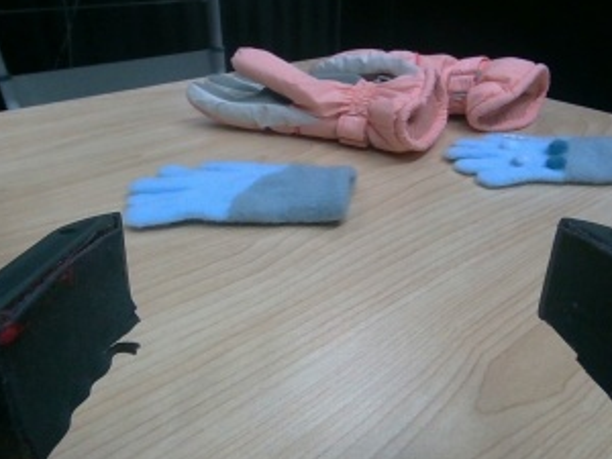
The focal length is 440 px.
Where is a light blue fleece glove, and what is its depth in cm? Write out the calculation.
Pixel: (219, 192)
Edge pixels: (128, 196), (351, 190)
Apparent size = sqrt((351 - 128)**2 + (196 - 190)**2) = 223 px
Real size ~ 13.7 cm
Distance from the camera = focal length * real size / apparent size = 440 * 13.7 / 223 = 27.0 cm
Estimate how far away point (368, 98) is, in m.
0.33
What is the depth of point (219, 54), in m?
1.72
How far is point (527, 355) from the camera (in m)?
0.17
